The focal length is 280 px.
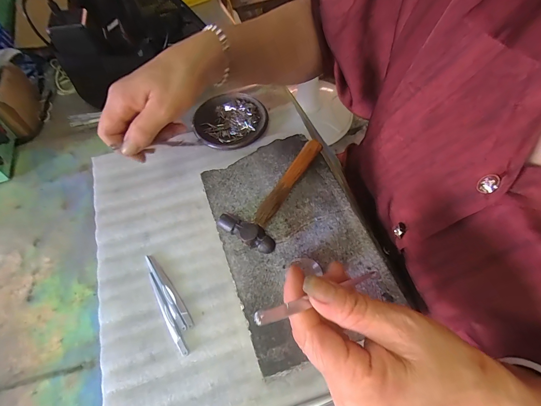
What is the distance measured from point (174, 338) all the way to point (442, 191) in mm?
299

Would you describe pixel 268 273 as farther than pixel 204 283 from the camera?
No

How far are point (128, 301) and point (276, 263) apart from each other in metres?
0.181

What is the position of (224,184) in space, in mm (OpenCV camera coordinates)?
(-54, -22, 337)

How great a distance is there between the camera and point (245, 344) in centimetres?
30.5

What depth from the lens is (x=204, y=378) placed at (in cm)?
29.2

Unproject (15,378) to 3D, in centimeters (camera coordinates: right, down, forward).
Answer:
(-26.9, 18.5, 29.9)

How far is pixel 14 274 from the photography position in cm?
35.5

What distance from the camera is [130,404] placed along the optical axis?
0.282 meters

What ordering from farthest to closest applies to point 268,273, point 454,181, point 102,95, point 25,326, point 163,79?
1. point 102,95
2. point 25,326
3. point 268,273
4. point 163,79
5. point 454,181

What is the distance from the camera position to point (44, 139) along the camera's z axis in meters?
0.475

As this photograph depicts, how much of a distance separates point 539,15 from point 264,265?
26.3 centimetres

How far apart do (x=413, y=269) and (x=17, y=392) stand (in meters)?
0.420

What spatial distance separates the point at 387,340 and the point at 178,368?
23.6cm

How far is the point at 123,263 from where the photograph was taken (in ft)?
1.145

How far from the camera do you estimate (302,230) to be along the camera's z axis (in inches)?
12.14

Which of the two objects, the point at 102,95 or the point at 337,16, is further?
the point at 102,95

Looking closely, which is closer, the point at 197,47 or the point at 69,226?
the point at 197,47

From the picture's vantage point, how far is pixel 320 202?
324mm

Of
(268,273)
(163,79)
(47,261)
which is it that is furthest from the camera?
(47,261)

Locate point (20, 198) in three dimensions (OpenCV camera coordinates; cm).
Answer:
(-35.7, -0.6, 40.6)

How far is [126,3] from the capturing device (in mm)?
593
